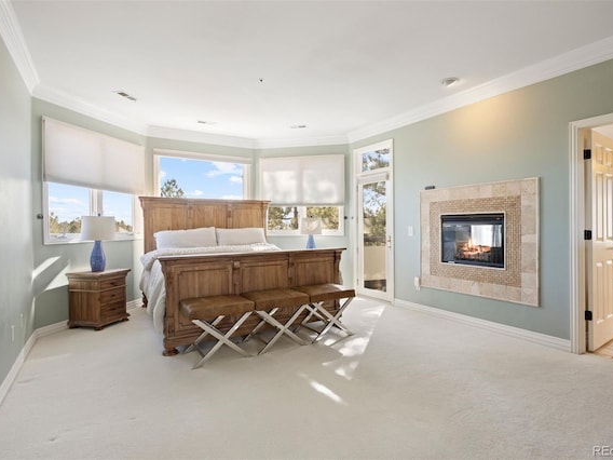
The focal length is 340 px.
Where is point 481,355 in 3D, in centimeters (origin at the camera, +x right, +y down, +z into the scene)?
(164, 118, 315)

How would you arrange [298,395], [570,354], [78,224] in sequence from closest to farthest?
[298,395] → [570,354] → [78,224]

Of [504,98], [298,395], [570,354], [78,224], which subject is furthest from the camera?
[78,224]

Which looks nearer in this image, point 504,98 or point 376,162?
point 504,98

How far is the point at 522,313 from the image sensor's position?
11.8 feet

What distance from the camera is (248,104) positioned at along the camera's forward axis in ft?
15.2

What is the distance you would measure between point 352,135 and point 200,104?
8.69ft

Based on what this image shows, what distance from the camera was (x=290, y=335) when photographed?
3.45 m

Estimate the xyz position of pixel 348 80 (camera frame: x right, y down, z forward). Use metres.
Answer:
(0.48, -1.70, 3.87)

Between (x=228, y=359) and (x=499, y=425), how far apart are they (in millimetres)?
2198

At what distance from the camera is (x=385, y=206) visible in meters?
5.48

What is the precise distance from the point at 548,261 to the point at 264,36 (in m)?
3.48

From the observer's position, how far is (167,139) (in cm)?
590

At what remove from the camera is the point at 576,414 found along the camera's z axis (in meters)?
2.15

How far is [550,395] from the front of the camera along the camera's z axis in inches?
93.8

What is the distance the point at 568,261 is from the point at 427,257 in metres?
1.68

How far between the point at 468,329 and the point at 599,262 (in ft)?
4.81

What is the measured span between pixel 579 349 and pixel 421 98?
3.29 m

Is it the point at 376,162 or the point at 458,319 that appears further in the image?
the point at 376,162

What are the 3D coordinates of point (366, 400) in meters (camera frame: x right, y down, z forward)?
(0.42, 1.18, 2.37)

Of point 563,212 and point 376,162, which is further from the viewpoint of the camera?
point 376,162

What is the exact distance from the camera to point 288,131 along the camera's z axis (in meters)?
6.01

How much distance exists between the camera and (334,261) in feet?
13.9
